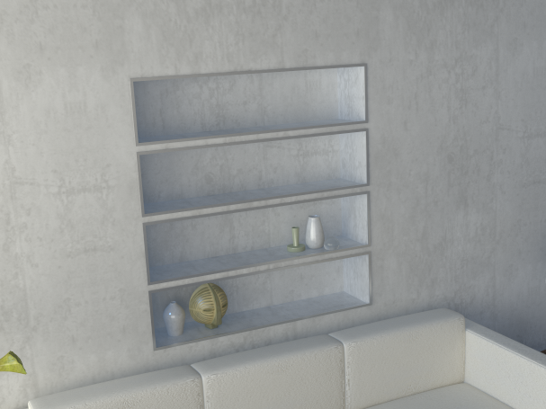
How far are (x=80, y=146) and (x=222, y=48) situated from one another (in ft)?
1.99

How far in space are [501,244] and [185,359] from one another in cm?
151

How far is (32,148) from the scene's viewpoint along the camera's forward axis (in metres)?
2.63

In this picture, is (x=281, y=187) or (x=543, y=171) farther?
(x=543, y=171)

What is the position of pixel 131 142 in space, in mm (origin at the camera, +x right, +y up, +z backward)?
(-486, 213, -2758)

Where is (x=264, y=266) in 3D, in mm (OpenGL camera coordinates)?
(-34, -238, -3055)

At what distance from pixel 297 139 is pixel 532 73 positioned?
3.55ft

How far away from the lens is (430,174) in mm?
3311

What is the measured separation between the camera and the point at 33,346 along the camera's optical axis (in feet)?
8.97

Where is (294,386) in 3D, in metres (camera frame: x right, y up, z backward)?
(0.08, -0.67, -2.92)

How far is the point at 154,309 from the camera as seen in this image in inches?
123

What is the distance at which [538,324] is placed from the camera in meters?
3.72

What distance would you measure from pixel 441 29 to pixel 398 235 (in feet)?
2.79

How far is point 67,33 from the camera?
2.61m

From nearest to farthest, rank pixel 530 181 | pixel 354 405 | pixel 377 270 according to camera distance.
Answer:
1. pixel 354 405
2. pixel 377 270
3. pixel 530 181

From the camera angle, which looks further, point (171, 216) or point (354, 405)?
point (354, 405)

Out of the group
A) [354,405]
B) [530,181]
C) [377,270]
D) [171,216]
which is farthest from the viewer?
[530,181]

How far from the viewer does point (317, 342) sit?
3.00 meters

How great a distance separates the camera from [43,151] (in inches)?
104

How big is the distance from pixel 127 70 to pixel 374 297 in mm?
1372

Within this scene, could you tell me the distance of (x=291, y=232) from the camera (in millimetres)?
3325

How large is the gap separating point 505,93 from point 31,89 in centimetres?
195

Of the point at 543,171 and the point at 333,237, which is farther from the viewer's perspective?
the point at 543,171
